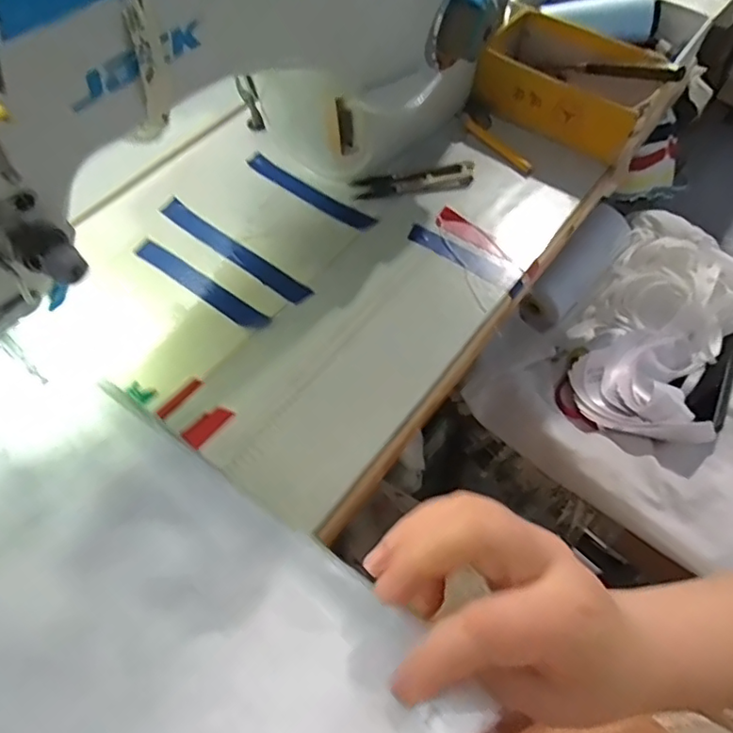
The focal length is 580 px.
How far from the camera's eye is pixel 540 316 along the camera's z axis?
2.370 feet

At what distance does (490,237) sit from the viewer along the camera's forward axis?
0.451 metres

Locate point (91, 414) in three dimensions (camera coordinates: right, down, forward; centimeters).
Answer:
(-16.7, 2.9, 35.1)

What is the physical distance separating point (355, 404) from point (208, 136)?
0.287 meters

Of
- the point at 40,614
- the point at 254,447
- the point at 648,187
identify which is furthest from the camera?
the point at 648,187

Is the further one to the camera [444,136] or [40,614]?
[444,136]

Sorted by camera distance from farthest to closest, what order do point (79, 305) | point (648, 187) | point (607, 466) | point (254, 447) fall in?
point (648, 187) > point (607, 466) > point (79, 305) > point (254, 447)

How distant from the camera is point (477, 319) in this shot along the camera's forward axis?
41.5 centimetres

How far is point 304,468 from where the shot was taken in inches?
14.25

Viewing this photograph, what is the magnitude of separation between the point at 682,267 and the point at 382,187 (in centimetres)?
43.6

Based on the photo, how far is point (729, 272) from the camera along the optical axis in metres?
0.698

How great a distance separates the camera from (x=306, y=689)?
23.0cm

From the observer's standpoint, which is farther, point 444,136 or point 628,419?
point 628,419

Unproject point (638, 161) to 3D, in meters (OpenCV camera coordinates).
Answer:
(0.489, -0.368, 1.042)

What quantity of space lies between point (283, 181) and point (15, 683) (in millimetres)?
378

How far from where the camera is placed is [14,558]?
1.015 ft

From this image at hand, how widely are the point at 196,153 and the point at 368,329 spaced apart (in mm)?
232

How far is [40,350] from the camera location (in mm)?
382

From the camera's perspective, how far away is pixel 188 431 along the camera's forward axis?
0.357 m

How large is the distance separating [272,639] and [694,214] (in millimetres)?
1854

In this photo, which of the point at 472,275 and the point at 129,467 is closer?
the point at 129,467

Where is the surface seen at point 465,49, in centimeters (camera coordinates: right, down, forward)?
(7.1, -22.5, 41.2)

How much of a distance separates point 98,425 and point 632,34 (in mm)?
560
